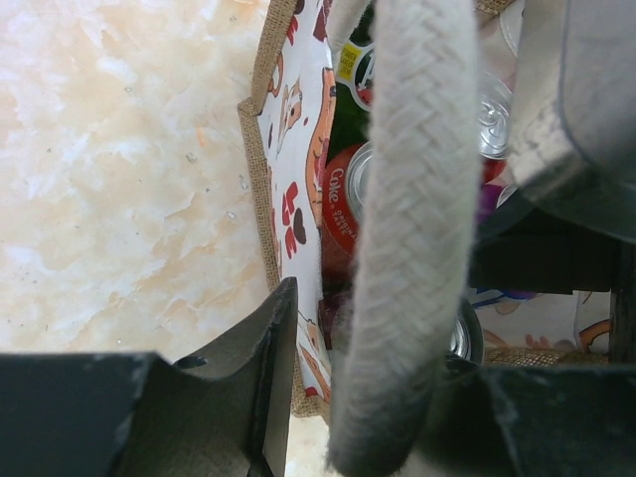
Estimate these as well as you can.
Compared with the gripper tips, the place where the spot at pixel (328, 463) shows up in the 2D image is lower.
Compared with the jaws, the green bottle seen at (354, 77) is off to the right.
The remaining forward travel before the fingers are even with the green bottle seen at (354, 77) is 9.3 cm.
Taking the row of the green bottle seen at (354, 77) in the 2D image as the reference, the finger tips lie below it.
